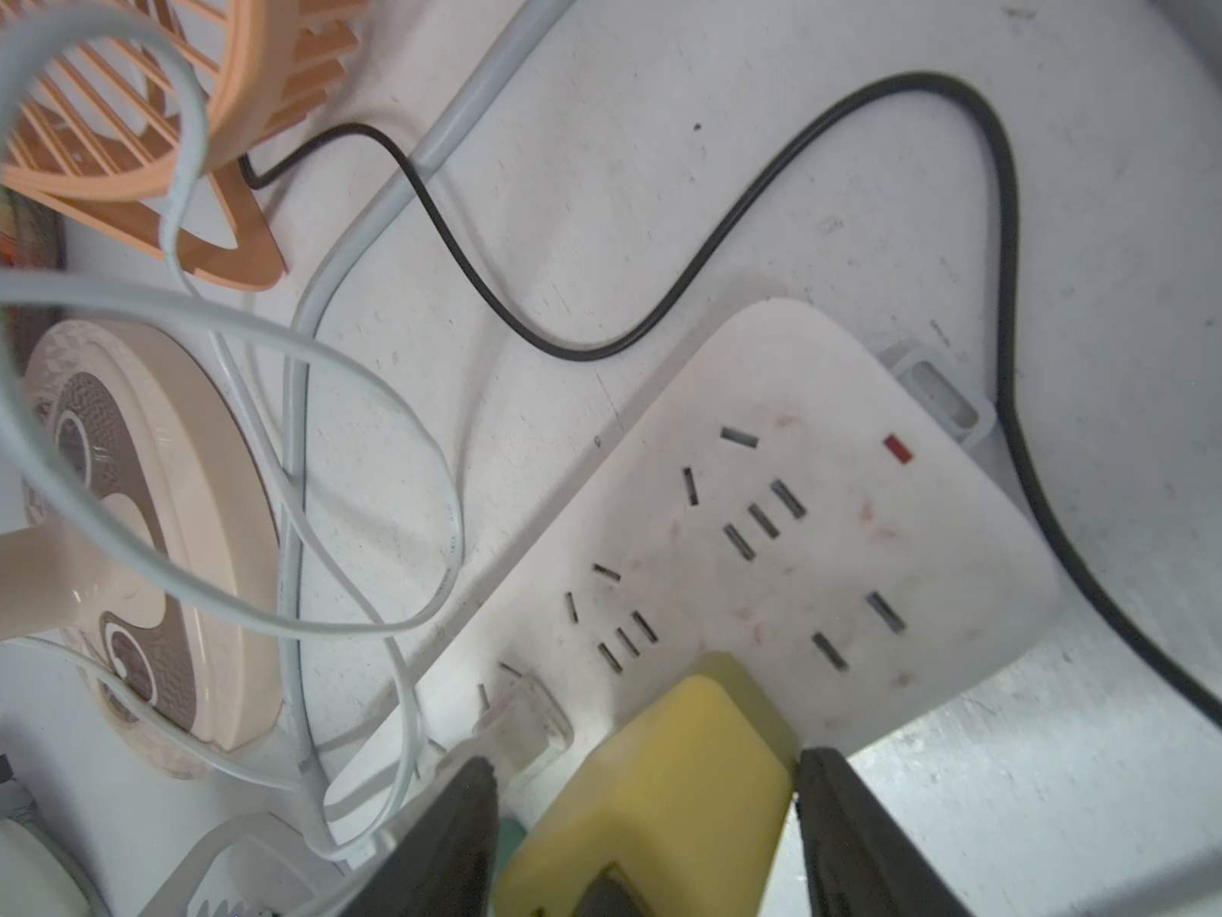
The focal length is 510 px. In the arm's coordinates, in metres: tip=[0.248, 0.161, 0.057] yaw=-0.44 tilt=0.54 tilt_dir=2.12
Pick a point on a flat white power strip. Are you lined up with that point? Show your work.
Flat white power strip: pixel (830, 516)
Spot straight below the gripper: (609, 764)
Offset right in the image: about 0.032 m
Offset up in the image: about 0.039 m
Image right, in the arm's axes = (cos(yaw), sin(yaw)) = (cos(-0.44), sin(-0.44)) = (0.905, -0.426)
Image up, in the arm's axes = (-sin(yaw), cos(yaw)) = (0.426, 0.905)
Move = offset right * image right + offset up * image up = 0.032 * (0.905, -0.426) + 0.039 * (0.426, 0.905) = (0.046, 0.022) m
New position = tip + move = (0.248, 0.161) + (0.046, 0.022) = (0.294, 0.183) m
Distance to move = sqrt(0.046^2 + 0.022^2) = 0.051 m
Lined up (within 0.02 m)? 0.051 >= 0.02, so no
